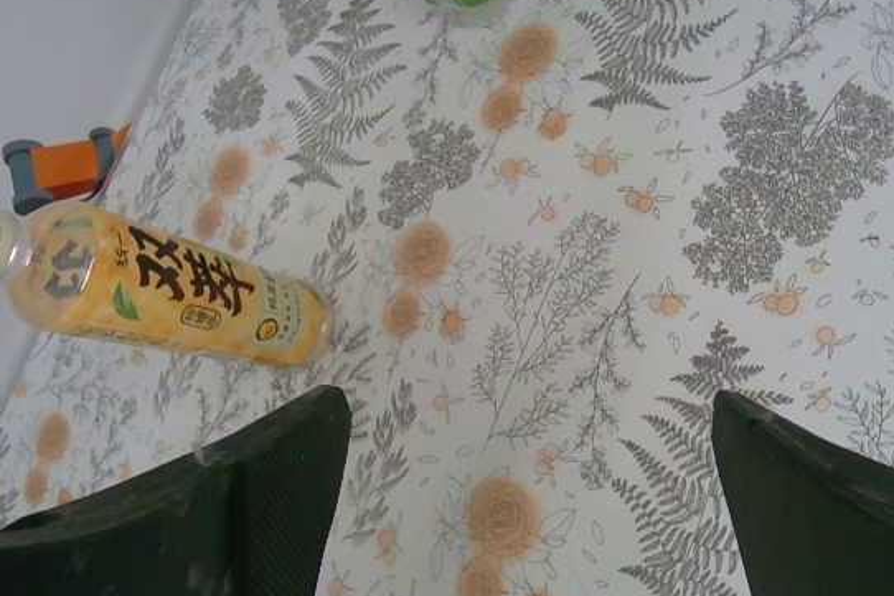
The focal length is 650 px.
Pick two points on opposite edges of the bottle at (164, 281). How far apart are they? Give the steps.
Physical span ≈ 5.7 cm
Opposite edges: (155, 345), (172, 234)
Apparent span = √((172 − 155)² + (345 − 234)²) = 112 px
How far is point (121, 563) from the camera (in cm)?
7.1
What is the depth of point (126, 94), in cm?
57.9
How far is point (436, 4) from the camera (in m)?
0.424
